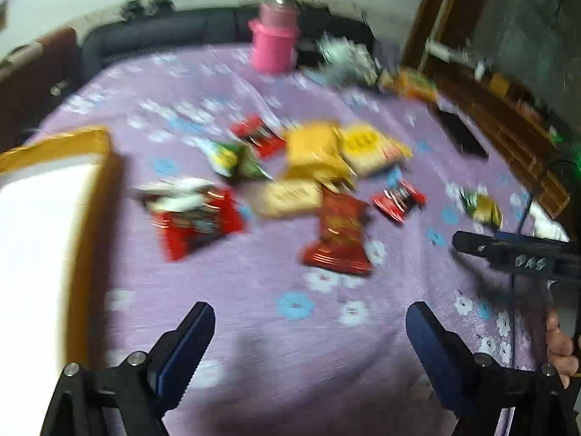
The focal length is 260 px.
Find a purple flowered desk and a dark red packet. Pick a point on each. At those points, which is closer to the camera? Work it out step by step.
Purple flowered desk: pixel (270, 358), depth ~ 14.3 cm
Dark red packet: pixel (340, 231), depth ~ 18.2 cm
Compare the depths: 14.3 < 18.2
Closer: purple flowered desk
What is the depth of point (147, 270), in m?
0.16
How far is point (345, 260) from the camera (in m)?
0.18
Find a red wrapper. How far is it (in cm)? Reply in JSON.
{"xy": [196, 223], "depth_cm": 17.1}
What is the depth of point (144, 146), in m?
0.24
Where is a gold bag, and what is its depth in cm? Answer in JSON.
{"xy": [314, 151], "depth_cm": 22.7}
